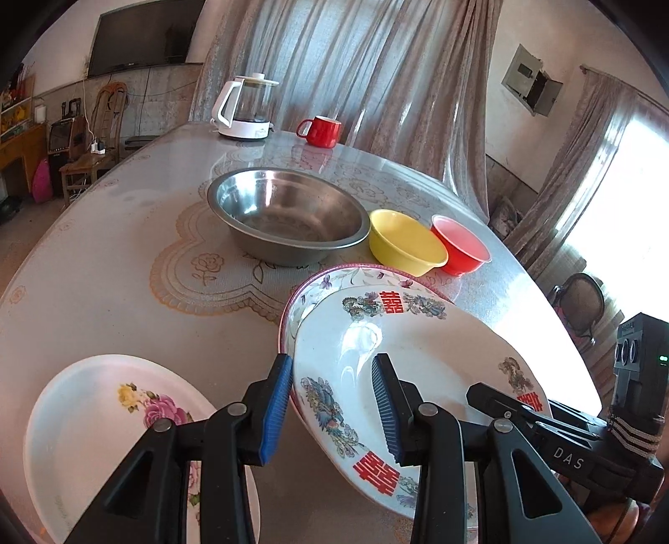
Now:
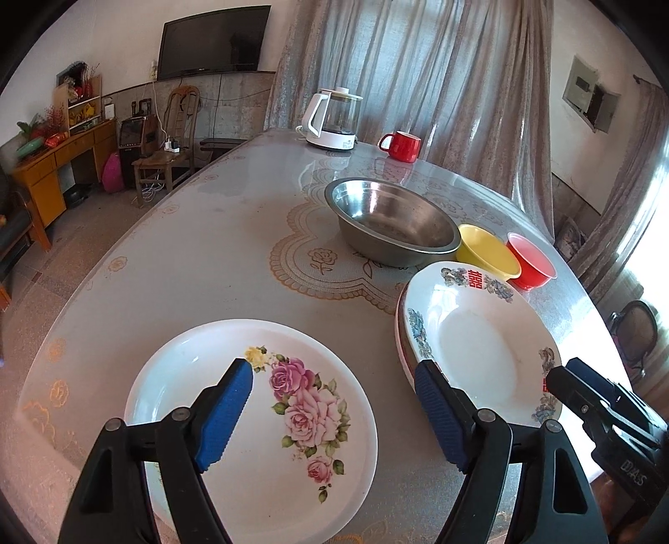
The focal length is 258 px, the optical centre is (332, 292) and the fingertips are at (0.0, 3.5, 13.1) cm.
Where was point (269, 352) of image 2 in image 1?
[139, 389]
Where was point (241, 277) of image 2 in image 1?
[121, 299]
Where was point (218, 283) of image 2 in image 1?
[99, 308]
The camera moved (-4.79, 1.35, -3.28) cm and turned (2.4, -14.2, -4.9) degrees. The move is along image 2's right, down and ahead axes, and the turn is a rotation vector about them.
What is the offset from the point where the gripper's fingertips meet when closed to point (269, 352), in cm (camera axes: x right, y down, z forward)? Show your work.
Match in image 1: (139, 389)
Lens distortion: too large to triangulate
Estimated depth ≈ 17.3 cm
Right of the camera ≈ -4.4 cm
Down from the camera ≈ 4.3 cm
Offset = (right, down, depth) − fingertips = (-4.4, 4.3, 17.3) − (0.0, 3.5, 13.1) = (-4.4, 0.8, 4.2) cm
Between the fingers? no
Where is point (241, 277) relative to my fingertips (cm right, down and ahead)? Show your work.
Match in image 1: (121, 299)
Lens distortion: too large to triangulate
Estimated depth ≈ 23.5 cm
Right of the camera ≈ -8.6 cm
Down from the camera ≈ -1.4 cm
Offset = (right, down, depth) − fingertips = (-8.6, -1.4, 23.5) − (0.0, 3.5, 13.1) = (-8.6, -4.9, 10.4) cm
Between the fingers? no
